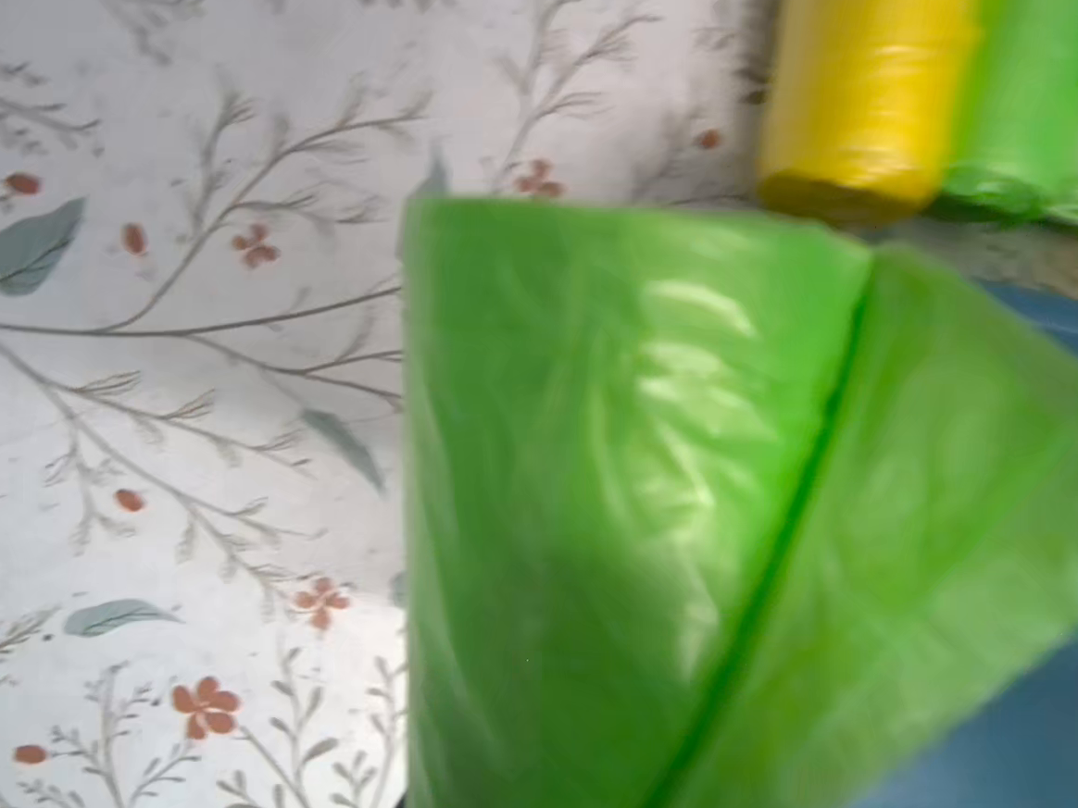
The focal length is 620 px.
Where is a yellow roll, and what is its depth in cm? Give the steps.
Location: (877, 36)
Endpoints: (778, 32), (969, 58)
Size in the image = √((969 - 778)² + (58 - 32)²) = 193 px
True size ≈ 5.1 cm
Depth = focal length × true size / size in the image = 620 × 5.1 / 193 = 16.4 cm
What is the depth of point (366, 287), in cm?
19.0
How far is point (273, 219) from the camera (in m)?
0.185
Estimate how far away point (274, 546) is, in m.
0.192
